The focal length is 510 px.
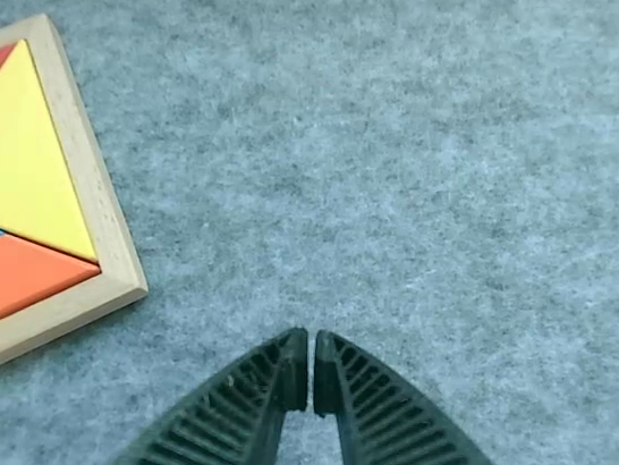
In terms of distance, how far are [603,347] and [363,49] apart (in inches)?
5.12

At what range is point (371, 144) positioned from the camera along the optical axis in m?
0.177

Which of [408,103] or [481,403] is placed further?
[408,103]

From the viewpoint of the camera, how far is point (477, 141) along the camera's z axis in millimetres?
172

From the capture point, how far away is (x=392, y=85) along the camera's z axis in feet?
0.607

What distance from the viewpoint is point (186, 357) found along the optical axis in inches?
6.22

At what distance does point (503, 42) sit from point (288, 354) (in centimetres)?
14.2

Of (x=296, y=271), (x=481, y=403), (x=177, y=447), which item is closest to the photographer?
(x=177, y=447)

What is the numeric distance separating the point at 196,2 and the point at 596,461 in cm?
21.0

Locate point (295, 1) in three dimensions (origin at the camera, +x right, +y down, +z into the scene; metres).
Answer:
(-0.005, -0.090, 0.203)

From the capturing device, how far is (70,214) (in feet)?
0.557

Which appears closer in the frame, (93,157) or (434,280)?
(434,280)

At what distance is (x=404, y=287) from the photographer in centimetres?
15.7

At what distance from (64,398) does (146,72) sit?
119 millimetres

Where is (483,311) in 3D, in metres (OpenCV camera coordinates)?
(0.053, 0.024, 0.152)

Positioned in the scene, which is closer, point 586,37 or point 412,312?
point 412,312

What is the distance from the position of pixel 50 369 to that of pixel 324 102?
0.411 feet

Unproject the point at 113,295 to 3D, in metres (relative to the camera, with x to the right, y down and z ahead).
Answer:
(-0.059, 0.019, 0.159)

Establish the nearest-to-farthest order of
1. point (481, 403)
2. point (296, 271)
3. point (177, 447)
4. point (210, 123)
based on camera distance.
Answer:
point (177, 447), point (481, 403), point (296, 271), point (210, 123)

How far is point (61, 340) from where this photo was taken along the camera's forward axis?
0.165 metres

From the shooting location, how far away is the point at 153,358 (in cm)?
15.9

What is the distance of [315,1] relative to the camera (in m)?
0.202

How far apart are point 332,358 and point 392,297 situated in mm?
50
